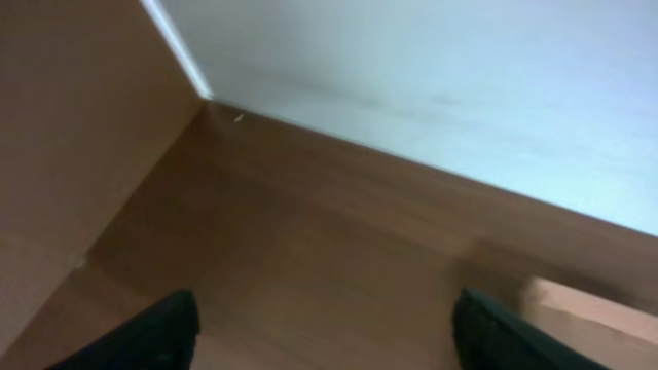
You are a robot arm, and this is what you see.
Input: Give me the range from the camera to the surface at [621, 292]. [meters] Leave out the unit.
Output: 0.485
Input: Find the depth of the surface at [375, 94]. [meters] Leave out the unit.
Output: 0.535
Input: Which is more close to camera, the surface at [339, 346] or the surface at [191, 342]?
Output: surface at [191, 342]
